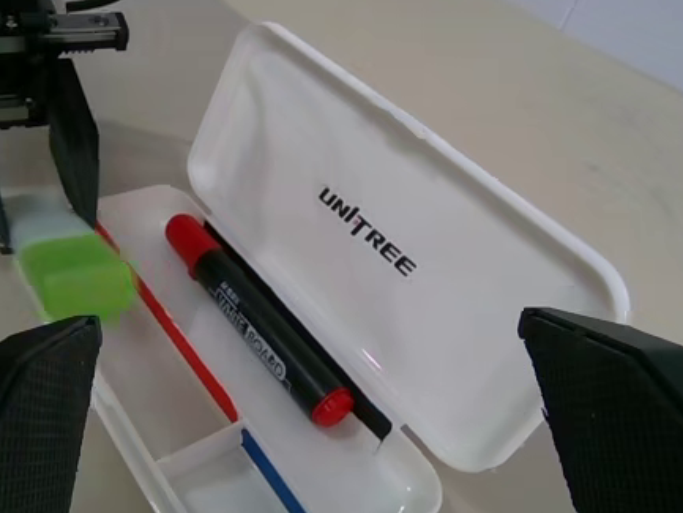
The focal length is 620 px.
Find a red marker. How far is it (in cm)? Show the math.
Location: (256, 325)
Endpoints: (239, 333), (270, 307)
Size in pixels = sqrt((270 - 239)^2 + (333 - 307)^2) = 40 px
Physical size ≈ 1.8 cm
Depth = focal length * physical size / size in pixels = 620 * 1.8 / 40 = 27.9 cm
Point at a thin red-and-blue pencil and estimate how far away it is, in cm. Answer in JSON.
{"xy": [186, 349], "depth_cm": 25.4}
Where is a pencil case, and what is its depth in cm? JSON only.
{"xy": [399, 507], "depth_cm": 22.6}
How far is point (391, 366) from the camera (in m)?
0.249
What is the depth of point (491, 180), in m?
0.202
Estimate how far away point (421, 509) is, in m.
0.223
